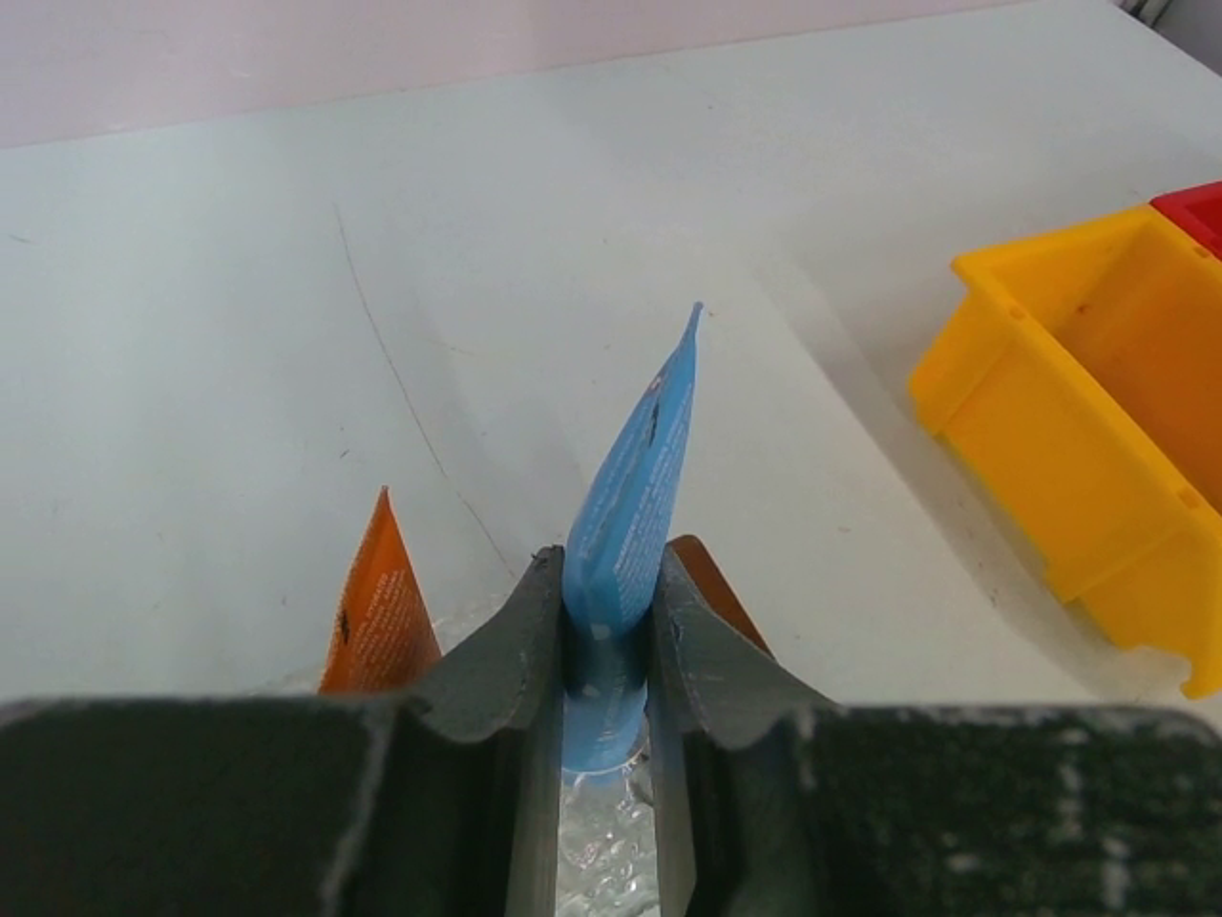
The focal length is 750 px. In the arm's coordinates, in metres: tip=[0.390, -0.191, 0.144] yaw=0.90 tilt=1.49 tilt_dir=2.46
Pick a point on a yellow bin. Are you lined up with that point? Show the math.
Yellow bin: at (1072, 381)
Where the gripper would land if lowered vertically: (608, 552)
Gap right in the image ≈ 0.173 m
Gap up in the image ≈ 0.105 m
Image right, in the arm's axes = (cos(yaw), sin(yaw)) = (cos(0.90), sin(0.90)) = (0.622, 0.783)
Image up, in the arm's axes = (-sin(yaw), cos(yaw)) = (-0.783, 0.622)
Move = gap right × image right + gap up × image up = 0.173 × (0.622, 0.783) + 0.105 × (-0.783, 0.622) = (0.025, 0.201) m
New position = tip + move = (0.390, -0.191) + (0.025, 0.201) = (0.415, 0.010) m
Length of the move = √(0.025² + 0.201²) = 0.203 m
Lined up (within 0.02 m)? 0.203 ≥ 0.02, so no
